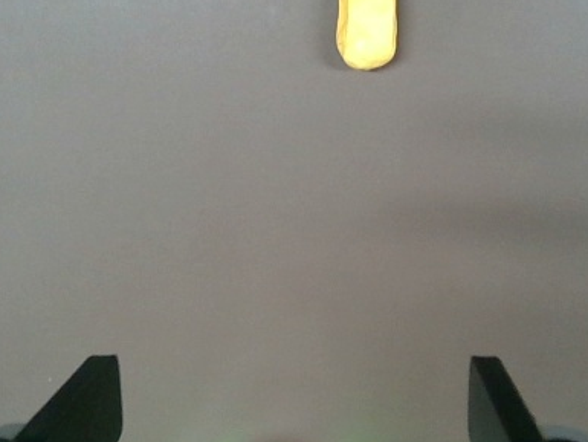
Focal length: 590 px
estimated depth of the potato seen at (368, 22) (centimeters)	53
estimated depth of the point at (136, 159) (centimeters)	66
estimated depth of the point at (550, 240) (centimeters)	63
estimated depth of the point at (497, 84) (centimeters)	58
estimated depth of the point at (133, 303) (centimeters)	71
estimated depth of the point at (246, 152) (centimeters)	64
